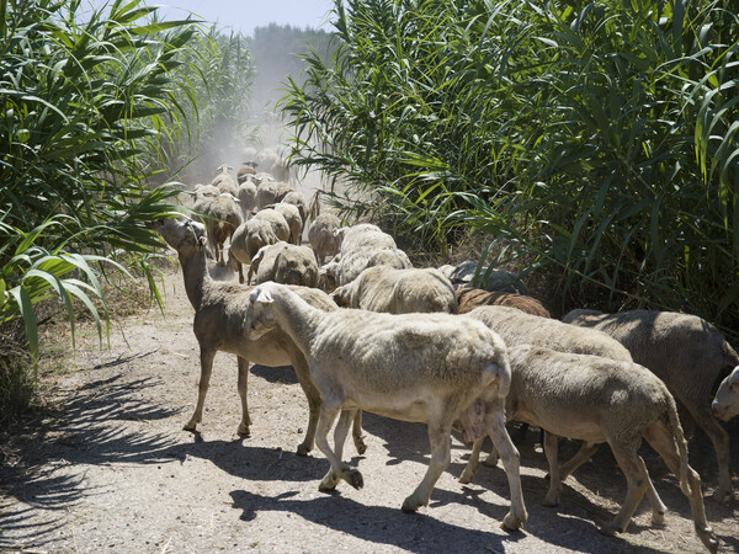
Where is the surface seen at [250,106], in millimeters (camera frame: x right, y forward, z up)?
(-5864, 38000, 8417)

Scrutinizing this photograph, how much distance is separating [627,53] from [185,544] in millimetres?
4889

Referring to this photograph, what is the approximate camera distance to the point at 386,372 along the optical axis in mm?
4758

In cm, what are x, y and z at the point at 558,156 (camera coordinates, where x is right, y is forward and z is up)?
(150, 609, 95)

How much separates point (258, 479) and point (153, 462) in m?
0.80

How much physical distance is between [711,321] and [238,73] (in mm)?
28703

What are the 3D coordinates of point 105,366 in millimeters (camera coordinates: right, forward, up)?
(-2661, 7758, -899)

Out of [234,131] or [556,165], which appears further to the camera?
[234,131]

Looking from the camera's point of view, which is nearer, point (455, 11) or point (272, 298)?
point (272, 298)

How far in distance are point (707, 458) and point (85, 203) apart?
5.44 meters

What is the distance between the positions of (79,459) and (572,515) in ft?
11.5

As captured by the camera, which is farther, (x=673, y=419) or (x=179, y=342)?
(x=179, y=342)

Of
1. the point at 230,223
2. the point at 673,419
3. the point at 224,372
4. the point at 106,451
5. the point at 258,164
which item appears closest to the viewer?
the point at 673,419

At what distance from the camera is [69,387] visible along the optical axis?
7160 millimetres

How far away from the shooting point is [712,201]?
5.85m

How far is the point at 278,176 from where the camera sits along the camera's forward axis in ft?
85.0

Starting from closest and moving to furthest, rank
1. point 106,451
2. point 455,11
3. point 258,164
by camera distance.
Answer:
1. point 106,451
2. point 455,11
3. point 258,164

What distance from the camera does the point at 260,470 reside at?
567 cm

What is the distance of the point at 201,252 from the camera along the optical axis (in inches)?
279

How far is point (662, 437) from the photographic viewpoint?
4.95 m

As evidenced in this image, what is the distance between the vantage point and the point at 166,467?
554cm

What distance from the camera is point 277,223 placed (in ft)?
40.1

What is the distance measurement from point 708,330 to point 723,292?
91 centimetres
